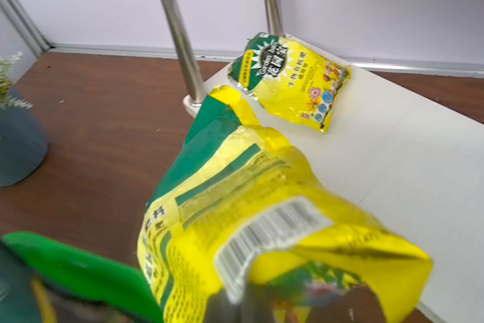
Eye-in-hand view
<question>Can you estimate how wide the yellow fertilizer bag located at x=284, y=74 actually is, in inches? A rough figure will do.</question>
<answer>Maybe 4 in.</answer>
<question>Pick the farther one: the yellow fertilizer bag located at x=284, y=74 or the green basket.</question>
<answer>The yellow fertilizer bag lies farther out.</answer>
<question>Along whichever side is longest, how long is the yellow fertilizer bag located at x=284, y=74, in inches? A rough figure will do.</question>
<answer>Around 5 in, longest side.</answer>
